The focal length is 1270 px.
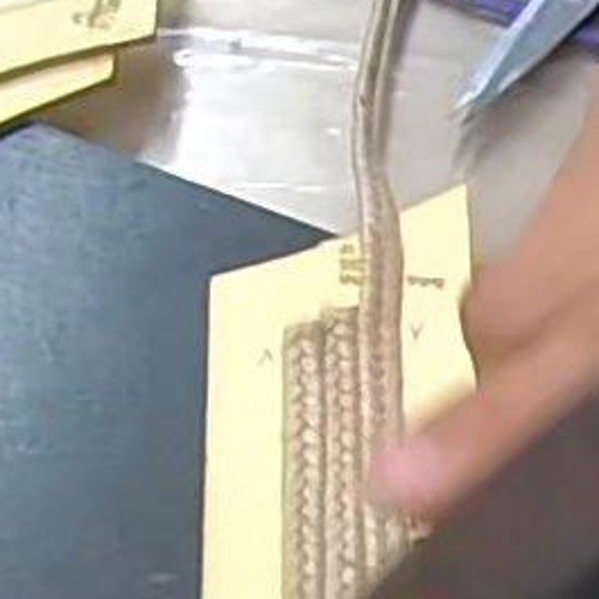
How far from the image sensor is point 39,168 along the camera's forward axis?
357 millimetres

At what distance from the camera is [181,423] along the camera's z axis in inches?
12.95

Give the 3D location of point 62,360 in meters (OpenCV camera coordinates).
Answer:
(-0.063, 0.016, 0.334)

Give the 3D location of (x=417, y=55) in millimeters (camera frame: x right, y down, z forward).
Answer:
(36, -75, 410)

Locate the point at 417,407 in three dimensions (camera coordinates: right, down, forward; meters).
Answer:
(0.030, 0.028, 0.331)

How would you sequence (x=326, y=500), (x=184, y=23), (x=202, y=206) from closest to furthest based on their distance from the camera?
(x=326, y=500) < (x=202, y=206) < (x=184, y=23)

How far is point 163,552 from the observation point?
1.032 feet

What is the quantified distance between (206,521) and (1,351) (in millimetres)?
72

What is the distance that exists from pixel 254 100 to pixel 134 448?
12.5 centimetres

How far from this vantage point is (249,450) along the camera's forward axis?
1.068ft

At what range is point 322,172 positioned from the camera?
39.0cm

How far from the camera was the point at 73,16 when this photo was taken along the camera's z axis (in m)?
0.368

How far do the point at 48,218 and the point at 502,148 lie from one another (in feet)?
0.457

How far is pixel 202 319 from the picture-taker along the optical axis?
34.1 centimetres

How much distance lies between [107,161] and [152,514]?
0.338ft

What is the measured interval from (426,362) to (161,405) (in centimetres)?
7.0

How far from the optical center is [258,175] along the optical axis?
15.27 inches

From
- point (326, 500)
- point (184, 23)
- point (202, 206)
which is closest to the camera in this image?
point (326, 500)

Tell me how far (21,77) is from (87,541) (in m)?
0.134

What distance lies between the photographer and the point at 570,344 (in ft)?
0.630

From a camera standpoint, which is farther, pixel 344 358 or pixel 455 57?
pixel 455 57

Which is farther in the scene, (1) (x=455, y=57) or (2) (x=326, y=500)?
(1) (x=455, y=57)

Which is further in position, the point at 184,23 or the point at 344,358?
the point at 184,23
